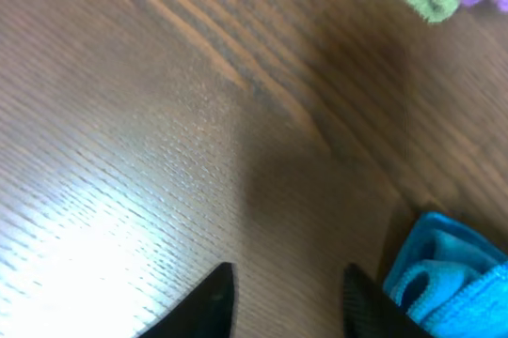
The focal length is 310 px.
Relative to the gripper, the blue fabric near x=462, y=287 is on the right.
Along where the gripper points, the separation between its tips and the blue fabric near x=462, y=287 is 4.4 centimeters.
